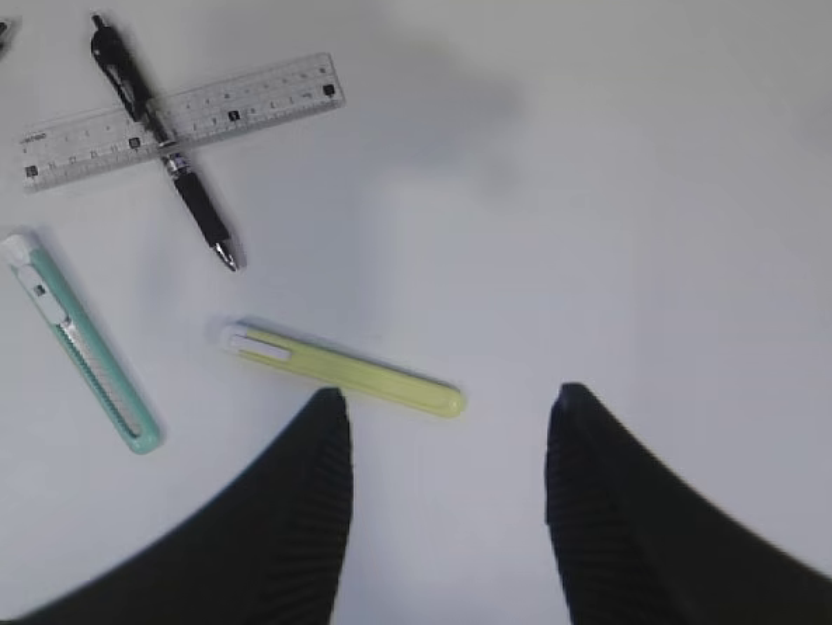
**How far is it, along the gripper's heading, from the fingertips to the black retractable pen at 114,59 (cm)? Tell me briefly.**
26.4 cm more.

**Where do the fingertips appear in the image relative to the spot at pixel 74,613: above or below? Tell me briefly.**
The fingertips appear above the spot at pixel 74,613 in the image.

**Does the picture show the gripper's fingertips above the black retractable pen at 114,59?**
No.

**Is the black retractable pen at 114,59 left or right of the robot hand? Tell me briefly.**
For the black retractable pen at 114,59, it's left.

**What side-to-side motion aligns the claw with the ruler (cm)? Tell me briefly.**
That's 18.3 cm left.

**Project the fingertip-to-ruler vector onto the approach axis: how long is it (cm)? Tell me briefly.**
23.9 cm from the fingertips.

